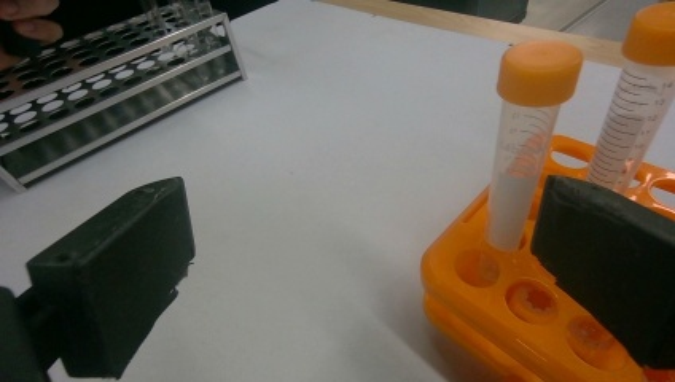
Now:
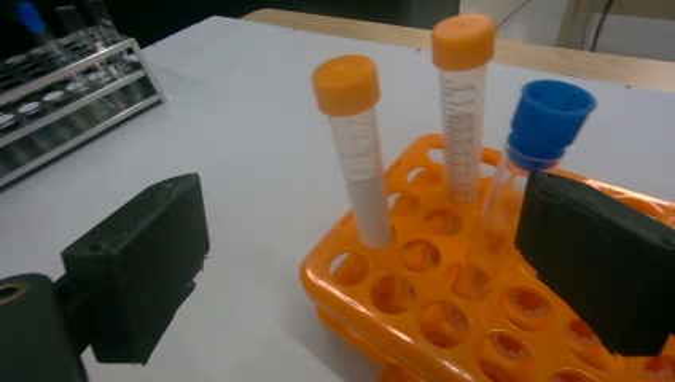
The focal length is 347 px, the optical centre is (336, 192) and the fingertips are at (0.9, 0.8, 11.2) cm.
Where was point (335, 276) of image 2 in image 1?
[460, 275]
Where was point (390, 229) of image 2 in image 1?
[523, 233]
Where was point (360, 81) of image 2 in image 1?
[563, 71]
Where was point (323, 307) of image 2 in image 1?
[446, 307]
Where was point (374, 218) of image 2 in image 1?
[514, 220]
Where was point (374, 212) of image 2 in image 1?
[518, 213]
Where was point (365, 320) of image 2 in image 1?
[501, 328]
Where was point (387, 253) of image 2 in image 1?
[519, 258]
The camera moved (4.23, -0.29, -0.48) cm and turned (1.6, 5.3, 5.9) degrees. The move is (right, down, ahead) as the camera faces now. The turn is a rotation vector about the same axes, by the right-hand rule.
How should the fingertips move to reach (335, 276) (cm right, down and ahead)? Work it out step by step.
In image 1: (460, 275)
Lens distortion: small
With the camera's turn undone = (460, 275) rotated by (-1.6, -5.3, -5.9) degrees = (434, 271)
Shift in x = 434 - 335 = 99 px
Pixels from centre = 434 - 336 = 98 px
Depth = (focal length * move right - pixels from centre * move ahead) / shift = (347 * 4.23 - 98 * (-0.48)) / 99 = (1467.81 - (-47.04)) / 99 = 1514.85 / 99 = 15.3 cm
Right of the camera = (x - centre x) * depth / focal length = (335 - 336) * 15.3 / 347 = 0.0 cm
Down from the camera = (y - centre y) * depth / focal length = (276 - 192) * 15.3 / 347 = 3.7 cm
From the fingertips = (right, down, depth) - fingertips = (0.0, 3.7, 15.3) - (0.9, 0.8, 11.2) = (-0.9, 2.9, 4.1) cm
Between the fingers? no
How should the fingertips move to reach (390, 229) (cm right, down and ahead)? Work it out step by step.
In image 1: (523, 233)
Lens distortion: small
With the camera's turn undone = (523, 233) rotated by (-1.6, -5.3, -5.9) degrees = (487, 224)
Shift in x = 487 - 390 = 97 px
Pixels from centre = 487 - 336 = 151 px
Depth = (focal length * move right - pixels from centre * move ahead) / shift = (347 * 4.23 - 151 * (-0.48)) / 97 = (1467.81 - (-72.48)) / 97 = 1540.29 / 97 = 15.9 cm
Right of the camera = (x - centre x) * depth / focal length = (390 - 336) * 15.9 / 347 = 2.5 cm
Down from the camera = (y - centre y) * depth / focal length = (229 - 192) * 15.9 / 347 = 1.7 cm
From the fingertips = (right, down, depth) - fingertips = (2.5, 1.7, 15.9) - (0.9, 0.8, 11.2) = (1.6, 0.9, 4.7) cm
Between the fingers? no
